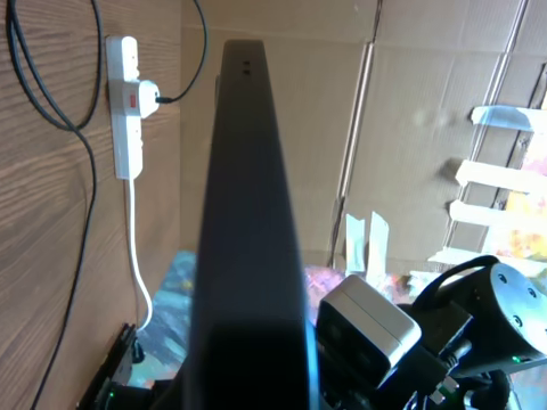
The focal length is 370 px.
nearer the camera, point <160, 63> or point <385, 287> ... point <160, 63>
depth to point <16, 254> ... 34.3cm
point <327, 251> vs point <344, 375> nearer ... point <344, 375>
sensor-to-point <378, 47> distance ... 84.8cm
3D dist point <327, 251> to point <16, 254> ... 82.0cm
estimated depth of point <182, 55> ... 86.2cm
